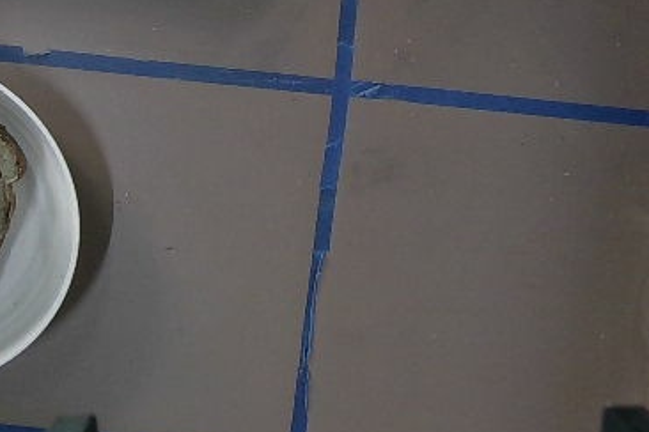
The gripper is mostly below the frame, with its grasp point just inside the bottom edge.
jaw tip to the plate seen at (34, 270) distance:
37.1 cm
